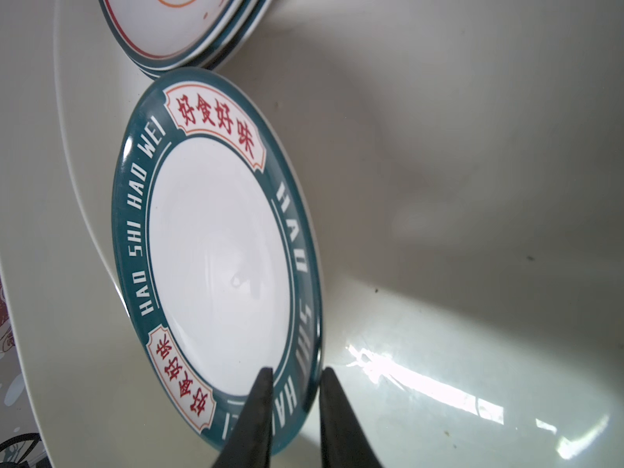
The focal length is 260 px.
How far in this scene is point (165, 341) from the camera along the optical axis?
0.18 m

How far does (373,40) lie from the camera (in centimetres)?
10.0

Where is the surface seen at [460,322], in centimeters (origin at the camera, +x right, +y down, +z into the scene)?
(5.6, 3.2, 10.5)

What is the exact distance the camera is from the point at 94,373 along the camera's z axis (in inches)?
7.83

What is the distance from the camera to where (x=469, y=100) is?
0.294ft

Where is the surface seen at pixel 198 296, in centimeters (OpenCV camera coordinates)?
(-7.3, 3.7, 16.3)

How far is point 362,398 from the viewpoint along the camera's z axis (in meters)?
0.13

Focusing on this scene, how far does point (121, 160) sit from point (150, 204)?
0.03 m

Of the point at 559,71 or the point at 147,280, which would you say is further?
the point at 147,280

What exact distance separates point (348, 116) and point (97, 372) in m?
0.26

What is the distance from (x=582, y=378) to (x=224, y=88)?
15.4 centimetres

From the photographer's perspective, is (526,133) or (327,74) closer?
(526,133)

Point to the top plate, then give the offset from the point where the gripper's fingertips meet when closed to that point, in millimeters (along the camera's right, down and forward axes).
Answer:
(218, 259), offset (-47, -35, 52)

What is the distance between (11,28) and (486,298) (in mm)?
287

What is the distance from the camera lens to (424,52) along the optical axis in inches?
3.66

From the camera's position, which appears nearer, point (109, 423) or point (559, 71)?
point (559, 71)

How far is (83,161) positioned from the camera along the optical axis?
183 millimetres

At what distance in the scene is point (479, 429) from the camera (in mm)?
108
